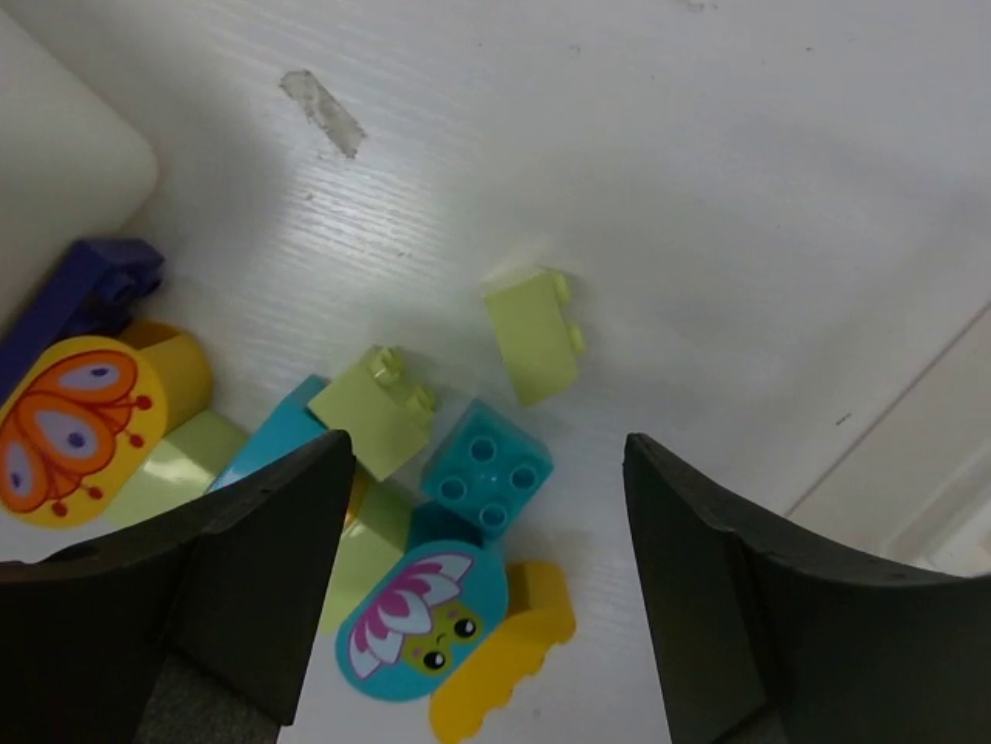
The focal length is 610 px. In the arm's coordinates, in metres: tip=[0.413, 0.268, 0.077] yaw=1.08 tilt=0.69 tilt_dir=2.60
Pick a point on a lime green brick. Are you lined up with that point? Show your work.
Lime green brick: at (542, 344)
Spot straight below the gripper: (485, 397)
Offset right in the picture ≈ 0.016 m
Offset up in the picture ≈ 0.022 m
Picture right, in the arm's axes = (cos(yaw), sin(yaw)) = (cos(1.08), sin(1.08)) = (0.471, 0.882)
Picture up, in the arm's axes = (-sin(yaw), cos(yaw)) = (-0.882, 0.471)
Move = offset right × picture right + offset up × picture up = 0.016 × (0.471, 0.882) + 0.022 × (-0.882, 0.471) = (-0.012, 0.024) m
Goal = tip + move = (0.413, 0.268) + (-0.012, 0.024) = (0.401, 0.292) m
Length of the move = √((-0.012)² + 0.024²) = 0.027 m
Lined up (within 0.02 m)? 0.027 ≥ 0.02, so no
